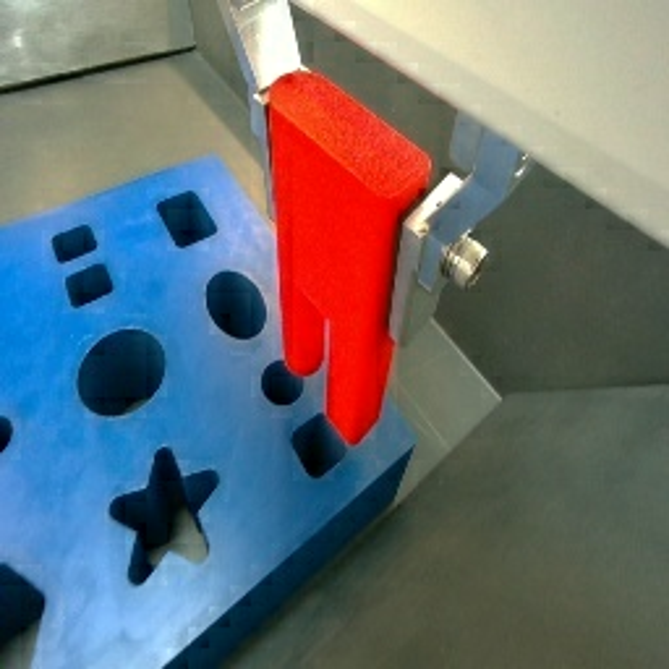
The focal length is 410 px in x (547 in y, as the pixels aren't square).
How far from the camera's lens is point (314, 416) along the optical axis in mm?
206

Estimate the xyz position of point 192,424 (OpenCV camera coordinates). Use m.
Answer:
(-0.065, 0.033, 0.196)

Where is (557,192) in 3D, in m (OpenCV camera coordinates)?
(0.134, -0.062, 0.235)

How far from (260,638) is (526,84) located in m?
0.195

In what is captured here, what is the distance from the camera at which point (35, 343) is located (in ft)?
0.693

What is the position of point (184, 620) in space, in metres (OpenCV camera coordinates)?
(-0.054, 0.082, 0.154)

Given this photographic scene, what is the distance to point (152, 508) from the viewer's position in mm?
189

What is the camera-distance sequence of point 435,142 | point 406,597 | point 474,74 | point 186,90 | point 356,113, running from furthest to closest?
point 186,90
point 435,142
point 406,597
point 356,113
point 474,74

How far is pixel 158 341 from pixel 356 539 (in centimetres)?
13.5

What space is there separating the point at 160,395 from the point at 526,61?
187 mm

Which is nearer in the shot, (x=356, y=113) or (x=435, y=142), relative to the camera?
(x=356, y=113)

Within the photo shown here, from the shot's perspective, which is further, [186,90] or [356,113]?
[186,90]

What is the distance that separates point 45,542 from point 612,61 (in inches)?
8.22

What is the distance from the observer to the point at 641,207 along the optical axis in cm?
6.3

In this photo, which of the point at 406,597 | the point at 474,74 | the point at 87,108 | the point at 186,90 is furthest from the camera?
the point at 186,90

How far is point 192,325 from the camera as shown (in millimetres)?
227

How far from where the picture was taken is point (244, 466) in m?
0.188

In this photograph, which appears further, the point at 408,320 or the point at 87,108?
the point at 87,108

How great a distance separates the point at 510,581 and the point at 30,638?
0.699 ft

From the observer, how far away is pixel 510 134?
73 mm

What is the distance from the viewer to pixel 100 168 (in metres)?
0.376

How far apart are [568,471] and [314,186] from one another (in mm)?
158

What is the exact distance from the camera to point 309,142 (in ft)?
0.362
